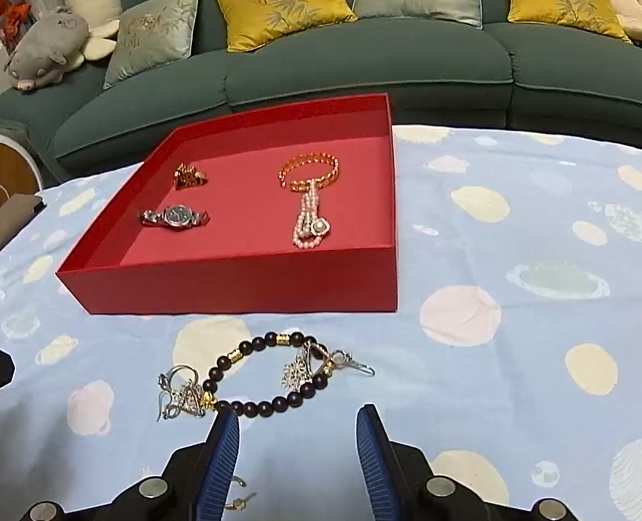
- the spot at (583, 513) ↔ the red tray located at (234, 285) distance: 0.222 m.
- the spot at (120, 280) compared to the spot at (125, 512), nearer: The spot at (125, 512).
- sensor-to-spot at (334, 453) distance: 0.161 m.
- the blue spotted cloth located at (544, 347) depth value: 0.180 m.
